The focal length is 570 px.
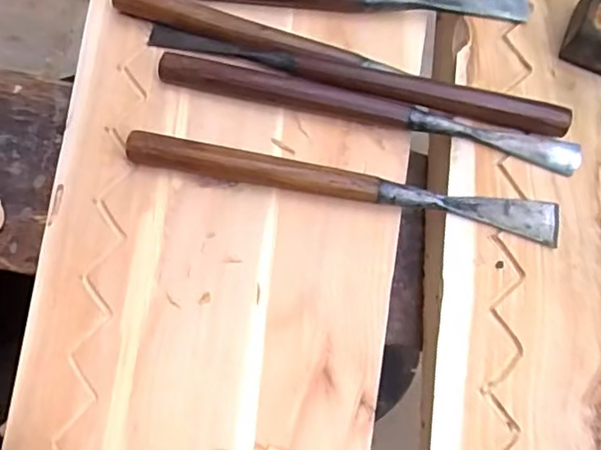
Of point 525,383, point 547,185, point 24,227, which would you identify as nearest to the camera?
point 525,383

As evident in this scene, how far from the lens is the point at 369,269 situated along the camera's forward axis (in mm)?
328

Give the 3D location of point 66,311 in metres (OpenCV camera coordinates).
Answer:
(-0.130, 0.048, 0.316)

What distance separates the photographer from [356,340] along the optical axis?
31.7 centimetres

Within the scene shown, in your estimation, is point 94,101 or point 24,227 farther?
point 24,227

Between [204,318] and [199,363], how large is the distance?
0.080ft

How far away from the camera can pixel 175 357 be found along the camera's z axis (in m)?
0.310

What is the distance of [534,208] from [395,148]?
0.089 m

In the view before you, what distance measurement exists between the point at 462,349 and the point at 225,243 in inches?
5.77

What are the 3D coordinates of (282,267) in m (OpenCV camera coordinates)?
(-0.011, 0.024, 0.330)

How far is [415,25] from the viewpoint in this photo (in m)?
0.380

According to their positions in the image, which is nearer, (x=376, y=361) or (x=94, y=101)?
(x=376, y=361)

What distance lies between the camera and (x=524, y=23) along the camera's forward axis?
0.371 meters

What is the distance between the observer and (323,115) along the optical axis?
355 mm

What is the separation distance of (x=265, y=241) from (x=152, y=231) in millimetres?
66

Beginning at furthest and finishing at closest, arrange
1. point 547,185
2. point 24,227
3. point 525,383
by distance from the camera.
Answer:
point 24,227, point 547,185, point 525,383

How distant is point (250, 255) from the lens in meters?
0.331

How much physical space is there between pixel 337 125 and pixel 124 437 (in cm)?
21.6

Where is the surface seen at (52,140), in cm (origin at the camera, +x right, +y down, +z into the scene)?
(-18.0, -6.1, 41.3)

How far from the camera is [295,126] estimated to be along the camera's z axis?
1.158ft

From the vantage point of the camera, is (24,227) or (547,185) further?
(24,227)

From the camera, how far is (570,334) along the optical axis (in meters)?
0.319

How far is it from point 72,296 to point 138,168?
83mm
